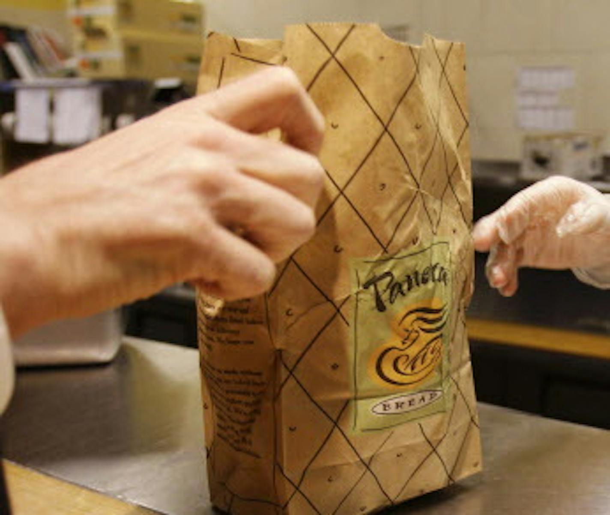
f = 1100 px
[INFO] gripper opening for the green logo label near <401, 336> (mm): 79
[INFO] the cardboard box near <145, 58> vs the handwritten 'panera' text near <404, 283> nearer camera: handwritten 'panera' text
[INFO] size winner the orange swirl logo near <414, 344> or the green logo label near <401, 336>: green logo label
[INFO] longest extent of the cardboard box near <145, 58> (mm): 307
